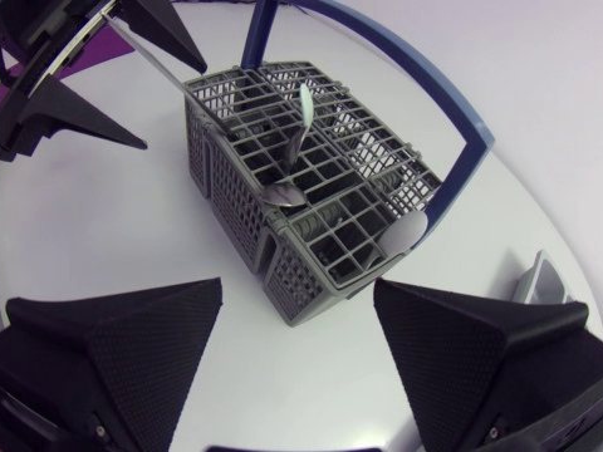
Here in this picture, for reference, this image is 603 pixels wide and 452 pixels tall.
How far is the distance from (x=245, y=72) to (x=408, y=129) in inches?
13.61

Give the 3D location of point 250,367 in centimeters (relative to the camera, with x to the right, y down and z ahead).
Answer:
(-4.4, 12.3, 22.4)

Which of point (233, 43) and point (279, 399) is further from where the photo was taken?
point (233, 43)

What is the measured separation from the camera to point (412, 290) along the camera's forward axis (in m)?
0.084

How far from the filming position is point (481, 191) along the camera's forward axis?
0.443 m

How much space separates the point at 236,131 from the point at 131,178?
176 millimetres

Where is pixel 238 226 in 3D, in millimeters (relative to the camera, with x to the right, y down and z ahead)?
(-54, 1, 241)

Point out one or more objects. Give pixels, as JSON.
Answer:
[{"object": "organizer", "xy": [539, 283]}]

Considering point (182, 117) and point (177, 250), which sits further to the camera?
point (182, 117)

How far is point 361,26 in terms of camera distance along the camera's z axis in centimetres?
13.1

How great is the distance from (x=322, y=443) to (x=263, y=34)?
1.197ft

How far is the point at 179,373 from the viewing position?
0.070 metres

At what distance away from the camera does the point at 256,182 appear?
0.576 feet

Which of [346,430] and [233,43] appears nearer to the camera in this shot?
[346,430]

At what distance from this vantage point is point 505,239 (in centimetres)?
39.6

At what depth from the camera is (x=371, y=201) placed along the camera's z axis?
0.190 metres

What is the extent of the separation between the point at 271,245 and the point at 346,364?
0.449 feet

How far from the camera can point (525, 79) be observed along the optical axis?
0.406 metres
